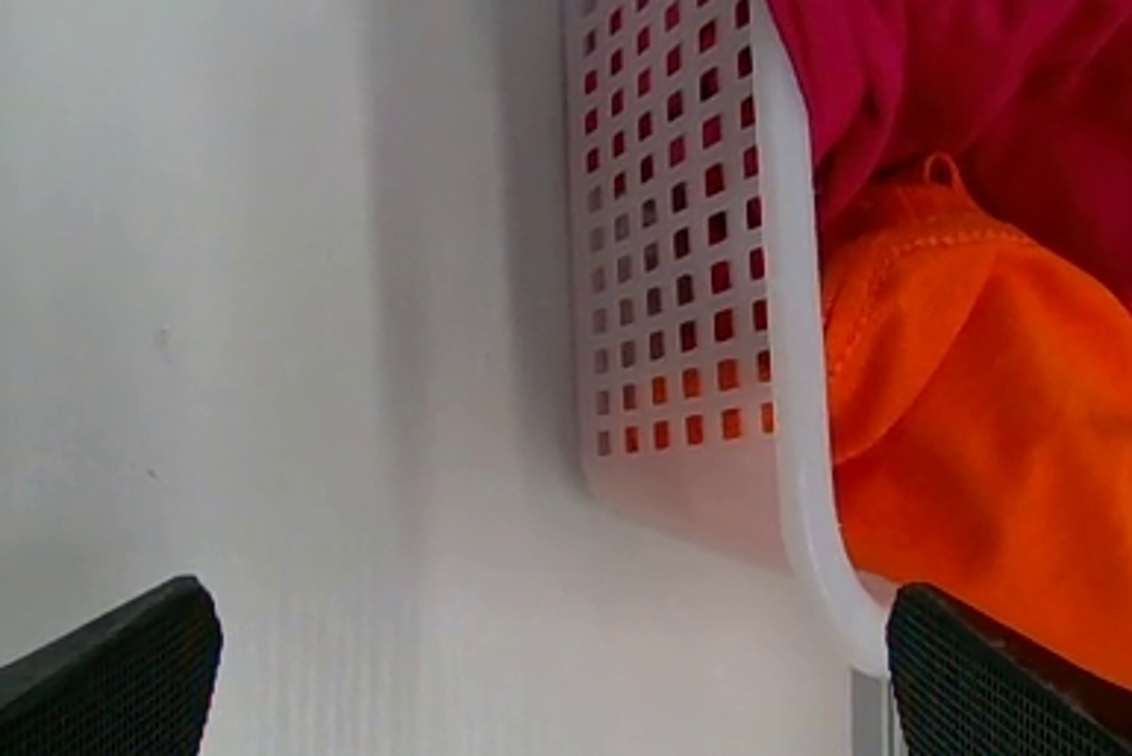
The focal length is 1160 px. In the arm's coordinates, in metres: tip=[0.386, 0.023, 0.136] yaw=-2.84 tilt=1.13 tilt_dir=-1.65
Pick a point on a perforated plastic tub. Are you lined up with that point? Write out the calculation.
Perforated plastic tub: at (689, 133)
Spot straight below the gripper: (195, 607)
Error right in the picture ≈ 0.077 m
Error up in the picture ≈ 0.104 m
Picture right, in the arm's axes = (cos(yaw), sin(yaw)) = (cos(-2.84), sin(-2.84)) = (-0.955, -0.297)
Picture up, in the arm's axes = (-sin(yaw), cos(yaw)) = (0.297, -0.955)
Move = error right × picture right + error up × picture up = 0.077 × (-0.955, -0.297) + 0.104 × (0.297, -0.955) = (-0.043, -0.122) m
Target = tip + move = (0.386, 0.023) + (-0.043, -0.122) = (0.343, -0.099) m
Length of the move = √((-0.043)² + (-0.122)²) = 0.129 m
Lined up (within 0.02 m)? 0.129 ≥ 0.02, so no
